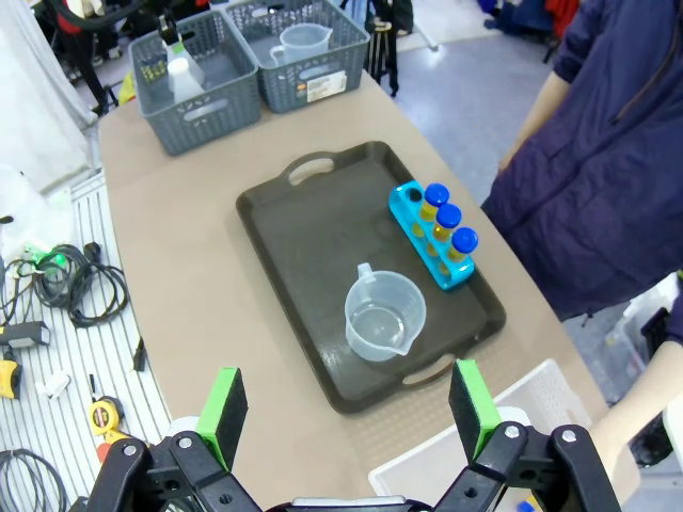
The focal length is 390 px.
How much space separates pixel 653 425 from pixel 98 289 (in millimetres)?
2038

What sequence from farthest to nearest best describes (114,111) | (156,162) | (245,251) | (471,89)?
1. (471,89)
2. (114,111)
3. (156,162)
4. (245,251)

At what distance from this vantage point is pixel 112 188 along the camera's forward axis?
660 millimetres

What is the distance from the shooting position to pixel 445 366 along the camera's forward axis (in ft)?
1.726

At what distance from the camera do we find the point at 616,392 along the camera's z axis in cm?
132.0

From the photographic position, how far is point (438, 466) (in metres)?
0.469

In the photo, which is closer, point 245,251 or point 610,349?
point 245,251

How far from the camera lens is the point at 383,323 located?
552 millimetres

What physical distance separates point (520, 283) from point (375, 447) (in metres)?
0.341

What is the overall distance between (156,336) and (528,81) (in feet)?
8.446

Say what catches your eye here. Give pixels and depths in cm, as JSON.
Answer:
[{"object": "tray", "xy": [310, 234], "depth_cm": 61.3}]

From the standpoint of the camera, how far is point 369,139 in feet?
2.306

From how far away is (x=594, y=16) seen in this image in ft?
1.390

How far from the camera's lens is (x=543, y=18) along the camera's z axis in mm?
2110

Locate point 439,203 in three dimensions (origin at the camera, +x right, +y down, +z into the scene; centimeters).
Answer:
(13.0, -8.1, 50.8)

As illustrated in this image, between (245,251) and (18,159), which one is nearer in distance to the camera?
(245,251)

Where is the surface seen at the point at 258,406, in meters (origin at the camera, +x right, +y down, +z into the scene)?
(-0.116, 0.200, 0.506)

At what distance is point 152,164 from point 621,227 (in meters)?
0.826
